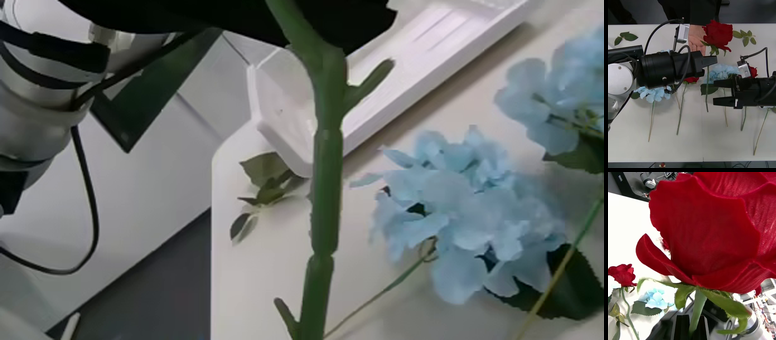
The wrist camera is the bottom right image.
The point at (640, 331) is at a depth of 40 centimeters.
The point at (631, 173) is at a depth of 201 centimeters.
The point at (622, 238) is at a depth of 50 centimeters.
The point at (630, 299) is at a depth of 42 centimeters.
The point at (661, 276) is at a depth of 60 centimeters.
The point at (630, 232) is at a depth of 55 centimeters.
